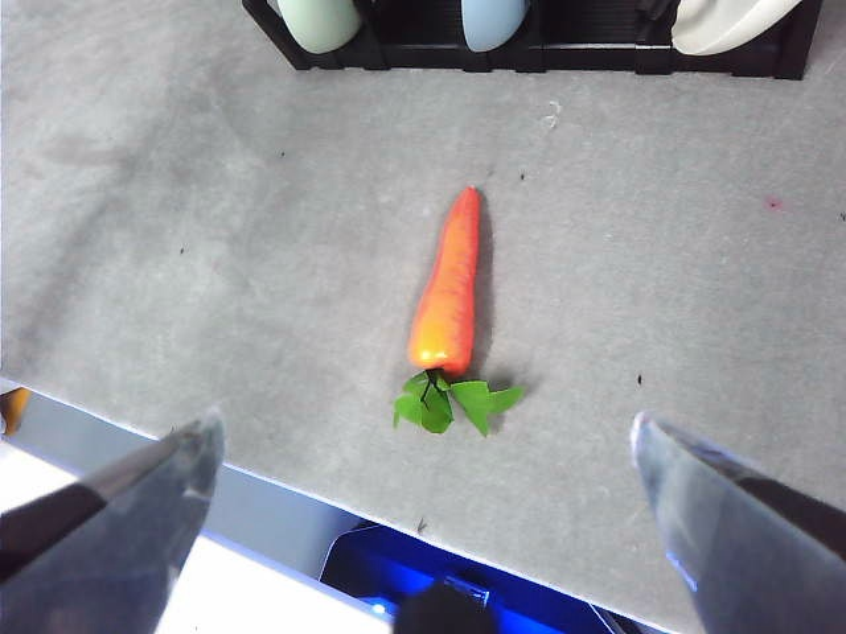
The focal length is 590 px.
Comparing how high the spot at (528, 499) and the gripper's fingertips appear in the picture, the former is lower.
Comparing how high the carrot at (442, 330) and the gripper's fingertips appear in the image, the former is higher.
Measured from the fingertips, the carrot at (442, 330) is 9.5 inches away.
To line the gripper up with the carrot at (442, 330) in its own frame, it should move 0.2 inches to the right and 2.8 inches down.
